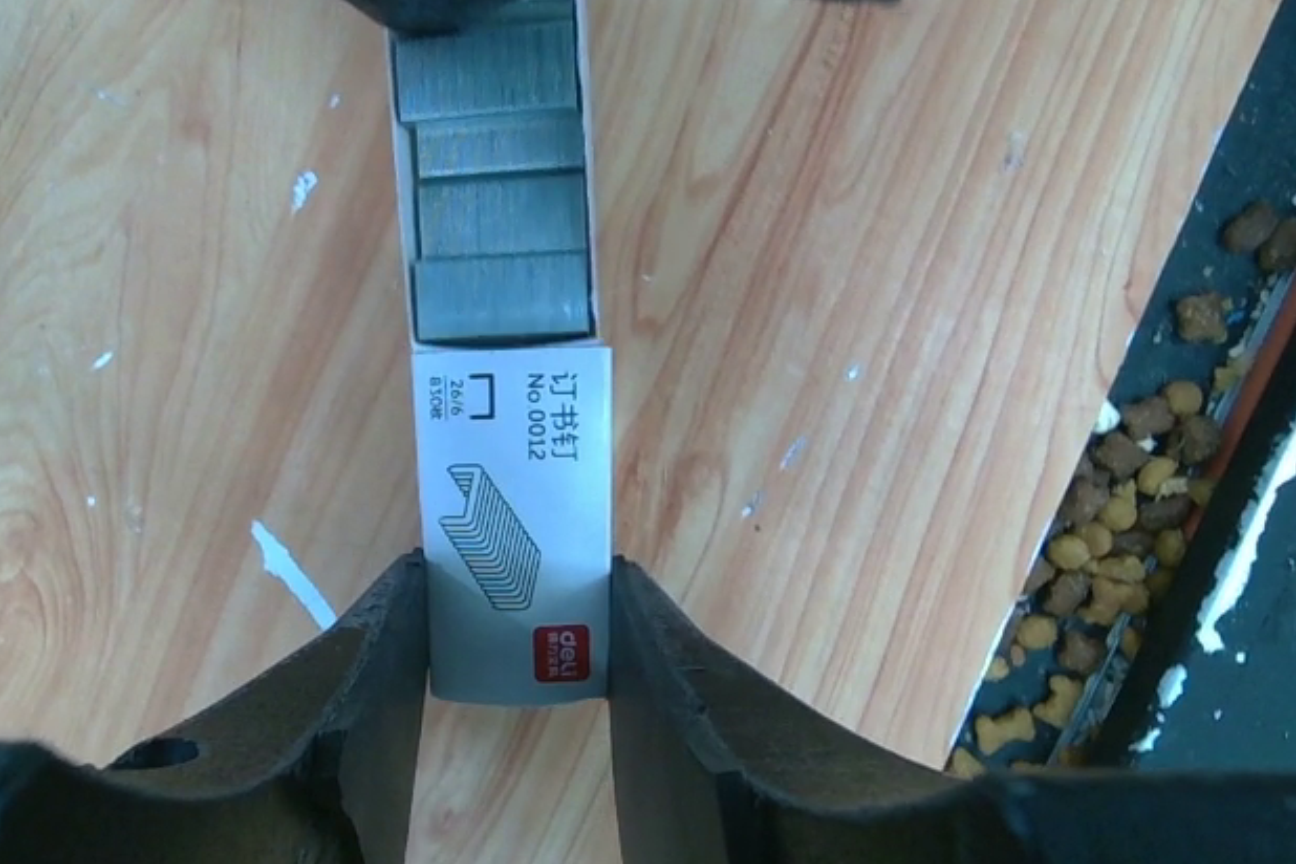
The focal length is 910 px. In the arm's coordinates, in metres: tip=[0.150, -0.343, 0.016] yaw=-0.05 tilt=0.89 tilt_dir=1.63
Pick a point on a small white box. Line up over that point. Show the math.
Small white box: pixel (519, 512)
Spot straight below the gripper: (528, 563)
Gap right in the picture ≈ 0.000 m
Gap up in the picture ≈ 0.010 m
Picture right, in the arm's axes = (cos(yaw), sin(yaw)) = (cos(-0.05), sin(-0.05)) = (0.999, -0.050)
Picture up, in the arm's axes = (-sin(yaw), cos(yaw)) = (0.050, 0.999)
Move = gap right × picture right + gap up × picture up = 0.000 × (0.999, -0.050) + 0.010 × (0.050, 0.999) = (0.001, 0.010) m
Target = tip + move = (0.150, -0.343) + (0.001, 0.010) = (0.151, -0.333) m
Length of the move = √(0.001² + 0.010²) = 0.010 m
Lined up before the move (within 0.02 m)? 0.010 < 0.02, so yes
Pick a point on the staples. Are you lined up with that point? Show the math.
Staples: pixel (495, 219)
Spot straight below the gripper: (528, 563)
Gap right in the picture ≈ -0.005 m
Gap up in the picture ≈ 0.054 m
Picture right, in the arm's axes = (cos(yaw), sin(yaw)) = (cos(-0.05), sin(-0.05)) = (0.999, -0.050)
Picture up, in the arm's axes = (-sin(yaw), cos(yaw)) = (0.050, 0.999)
Move = gap right × picture right + gap up × picture up = -0.005 × (0.999, -0.050) + 0.054 × (0.050, 0.999) = (-0.002, 0.054) m
Target = tip + move = (0.150, -0.343) + (-0.002, 0.054) = (0.148, -0.289) m
Length of the move = √((-0.002)² + 0.054²) = 0.054 m
Lined up (within 0.02 m)? 0.054 ≥ 0.02, so no
